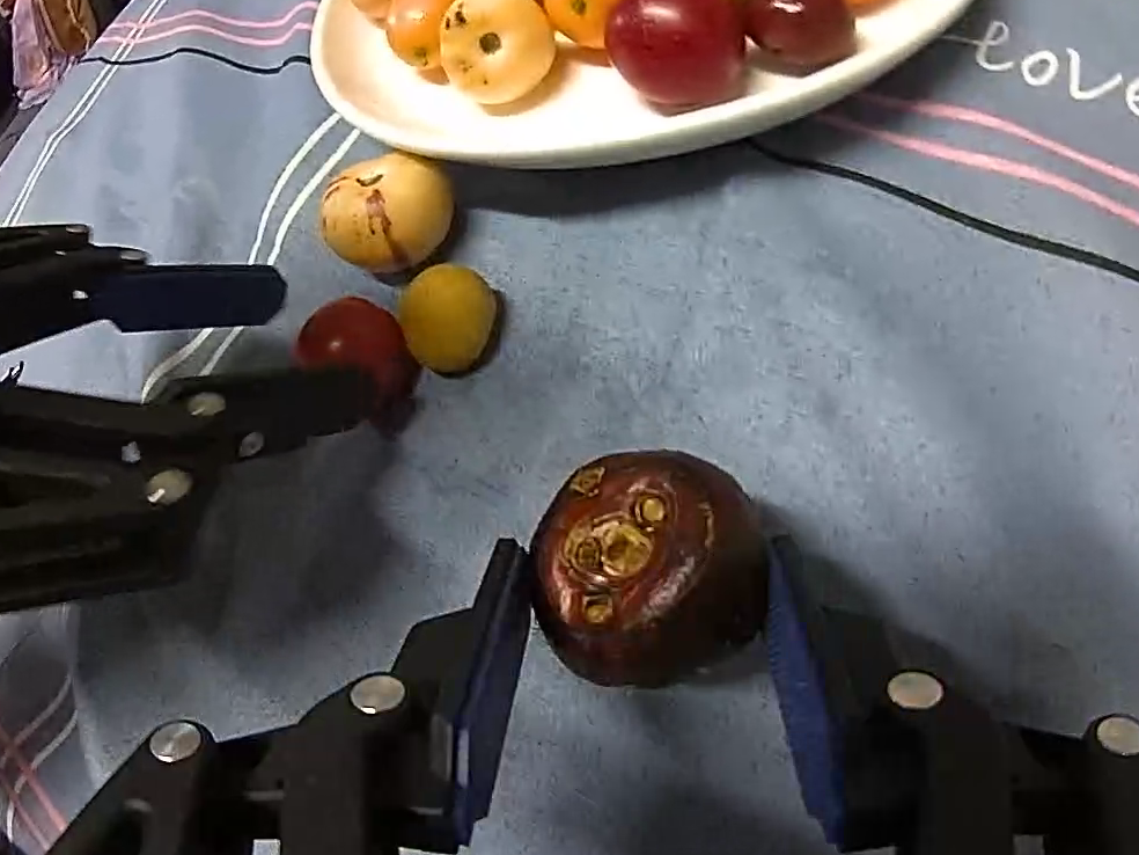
> Suppose the image is a map with north at the top. Is the red fruit @ [351, 344] north of the dark purple mangosteen?
Yes
> Reading this image like a line of English text, which would you reach first, the red fruit @ [351, 344] or the dark purple mangosteen?
The red fruit
> To keep a tool well away from the red fruit @ [351, 344], on which side of the dark purple mangosteen should it wait, right or left in the image?
Right
> Starting at the camera, which would the arm touch after the shorter straight move, the dark purple mangosteen or the red fruit @ [351, 344]?
The dark purple mangosteen
